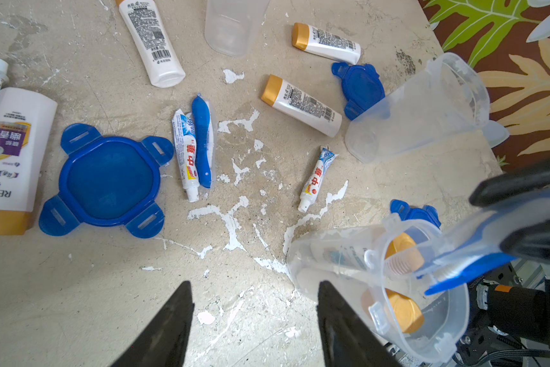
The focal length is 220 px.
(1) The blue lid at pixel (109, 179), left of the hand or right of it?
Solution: Left
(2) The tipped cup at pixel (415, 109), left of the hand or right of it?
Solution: Right
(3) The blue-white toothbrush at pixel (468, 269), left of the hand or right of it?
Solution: Right
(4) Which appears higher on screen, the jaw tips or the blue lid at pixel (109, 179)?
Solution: The blue lid at pixel (109, 179)
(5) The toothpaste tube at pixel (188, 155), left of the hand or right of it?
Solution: Left
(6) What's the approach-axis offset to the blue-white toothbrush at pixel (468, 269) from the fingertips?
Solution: 2.1 centimetres
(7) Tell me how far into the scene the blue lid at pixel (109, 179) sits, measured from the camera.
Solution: 21.5 centimetres
